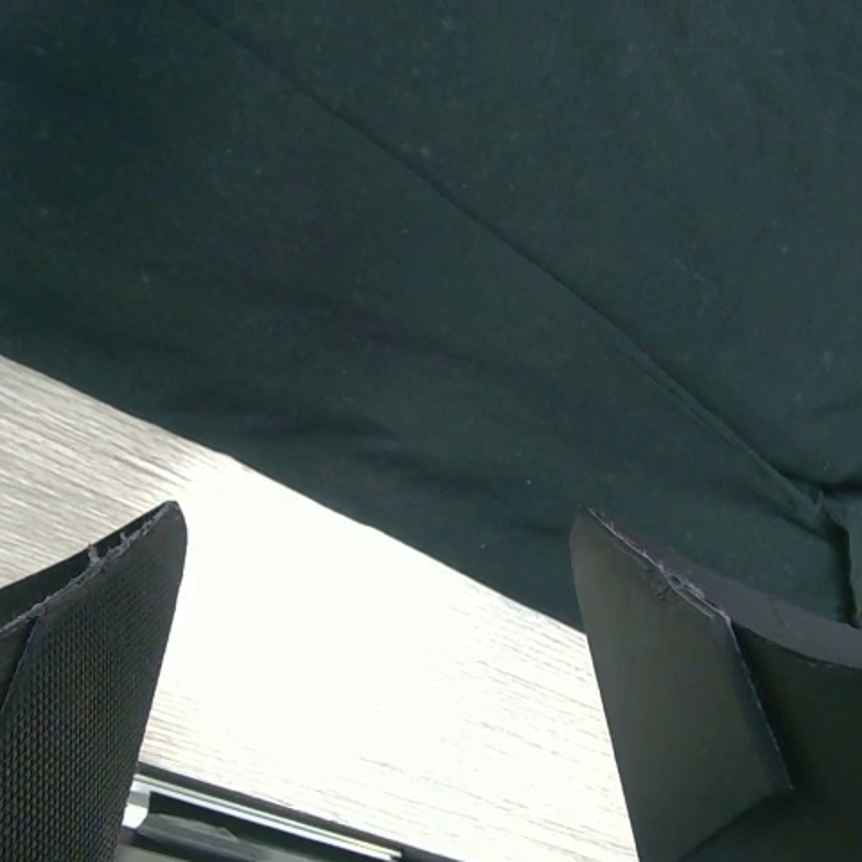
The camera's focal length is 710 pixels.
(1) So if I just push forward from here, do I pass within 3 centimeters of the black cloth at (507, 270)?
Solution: No
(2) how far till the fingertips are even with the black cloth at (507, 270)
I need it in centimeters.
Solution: 14.4 centimeters
